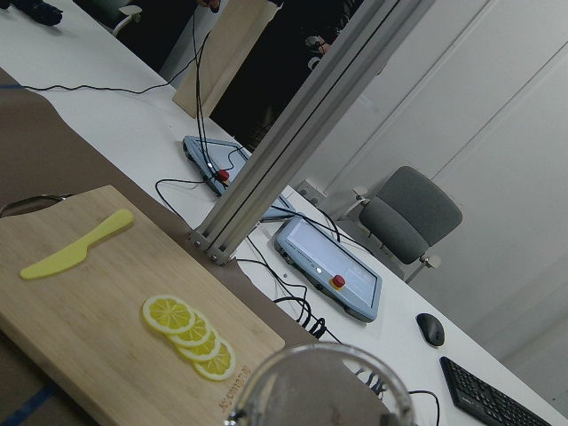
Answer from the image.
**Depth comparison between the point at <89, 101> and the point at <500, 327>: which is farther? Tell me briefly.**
It's the point at <500, 327>.

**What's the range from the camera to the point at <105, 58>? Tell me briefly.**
It's about 46.2 inches away.

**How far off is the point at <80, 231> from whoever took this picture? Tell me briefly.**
It's roughly 18.8 inches from the lens.

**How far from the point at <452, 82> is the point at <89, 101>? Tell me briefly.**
I'd say 73.4 inches.

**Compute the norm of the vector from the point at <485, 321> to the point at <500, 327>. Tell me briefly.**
I'd say 3.6 inches.

